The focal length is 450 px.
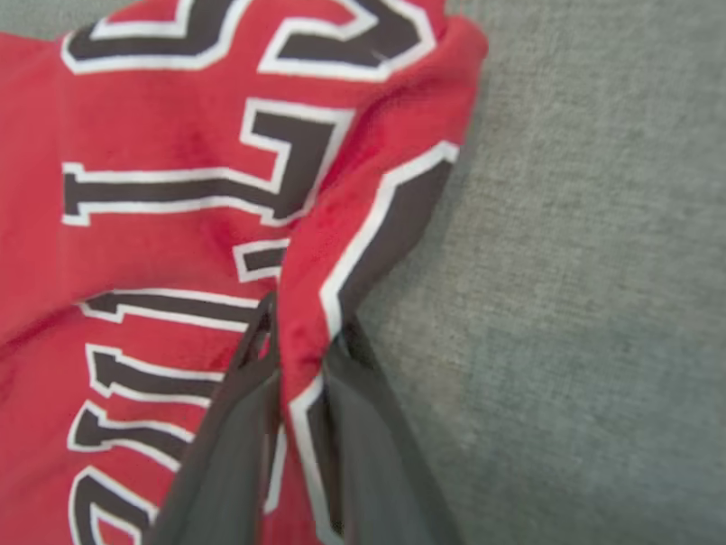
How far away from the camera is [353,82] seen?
76 millimetres

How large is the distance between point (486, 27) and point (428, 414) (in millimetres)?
85

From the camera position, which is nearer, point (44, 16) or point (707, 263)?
point (707, 263)

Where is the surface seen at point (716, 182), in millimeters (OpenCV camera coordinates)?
(62, -16, 87)

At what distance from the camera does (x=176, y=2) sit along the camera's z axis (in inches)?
2.94

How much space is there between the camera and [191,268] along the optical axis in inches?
3.67

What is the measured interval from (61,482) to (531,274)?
0.422 ft

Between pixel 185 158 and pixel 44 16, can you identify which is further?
pixel 44 16

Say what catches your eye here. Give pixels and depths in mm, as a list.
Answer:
- lettering (142,191): 85 mm

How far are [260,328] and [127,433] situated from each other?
49 mm

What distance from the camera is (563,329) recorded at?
0.302 feet

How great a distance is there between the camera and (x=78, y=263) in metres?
0.09

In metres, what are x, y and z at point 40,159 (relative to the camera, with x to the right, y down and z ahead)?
(-0.089, -0.031, 0.108)

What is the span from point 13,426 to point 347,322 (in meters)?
0.11

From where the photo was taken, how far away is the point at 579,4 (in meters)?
0.10

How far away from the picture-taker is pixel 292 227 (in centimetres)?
9.3

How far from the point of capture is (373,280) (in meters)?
0.09

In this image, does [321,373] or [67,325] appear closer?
[321,373]
